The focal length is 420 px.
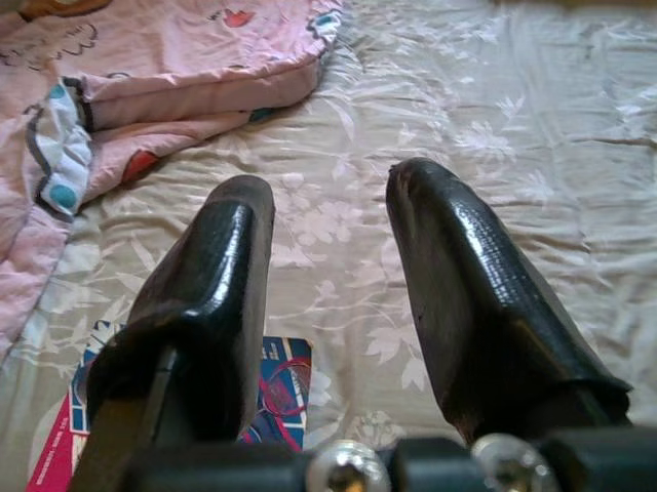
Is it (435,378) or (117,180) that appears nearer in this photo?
(435,378)

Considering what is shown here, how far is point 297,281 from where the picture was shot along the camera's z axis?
0.430 metres

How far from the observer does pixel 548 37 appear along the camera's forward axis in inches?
29.58

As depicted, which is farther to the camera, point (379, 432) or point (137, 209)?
point (137, 209)

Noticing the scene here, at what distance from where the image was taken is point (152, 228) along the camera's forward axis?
472 mm

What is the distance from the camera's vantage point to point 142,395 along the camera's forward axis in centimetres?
6.5

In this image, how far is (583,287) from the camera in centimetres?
42.7

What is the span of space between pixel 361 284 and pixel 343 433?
147 mm

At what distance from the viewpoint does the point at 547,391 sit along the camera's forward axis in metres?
0.066

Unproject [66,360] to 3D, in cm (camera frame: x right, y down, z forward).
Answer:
(-24.0, 10.8, 37.7)

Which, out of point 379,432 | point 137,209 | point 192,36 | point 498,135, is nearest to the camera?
point 379,432

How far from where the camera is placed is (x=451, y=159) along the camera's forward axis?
21.77 inches

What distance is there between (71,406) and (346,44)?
2.225 ft

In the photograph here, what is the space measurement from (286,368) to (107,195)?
12.77 inches

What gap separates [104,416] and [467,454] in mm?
53

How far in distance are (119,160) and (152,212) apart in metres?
0.083

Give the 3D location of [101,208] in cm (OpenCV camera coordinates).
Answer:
(-26.9, -4.2, 49.0)

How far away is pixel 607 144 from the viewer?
570mm

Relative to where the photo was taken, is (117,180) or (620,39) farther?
(620,39)

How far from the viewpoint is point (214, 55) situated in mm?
665

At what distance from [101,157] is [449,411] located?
53.9 cm

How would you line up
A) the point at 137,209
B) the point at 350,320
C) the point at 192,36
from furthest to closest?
the point at 192,36
the point at 137,209
the point at 350,320

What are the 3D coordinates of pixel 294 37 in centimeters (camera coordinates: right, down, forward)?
(-5.3, -35.1, 69.2)
